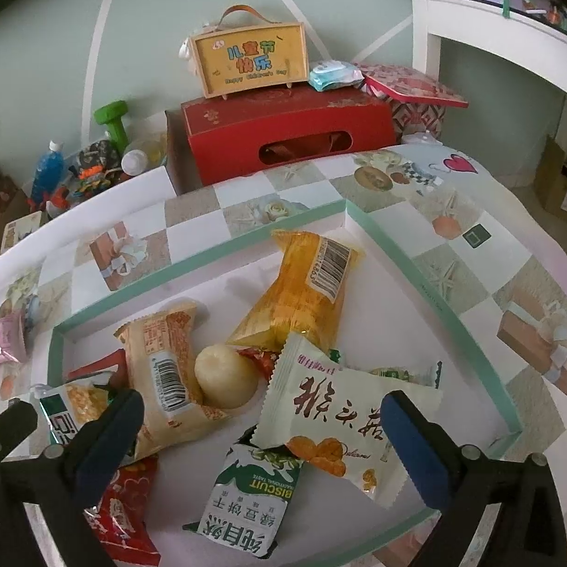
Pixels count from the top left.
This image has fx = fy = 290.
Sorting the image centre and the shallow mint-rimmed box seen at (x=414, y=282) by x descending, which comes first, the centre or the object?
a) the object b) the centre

a

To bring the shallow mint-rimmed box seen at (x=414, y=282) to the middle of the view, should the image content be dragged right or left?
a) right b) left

b

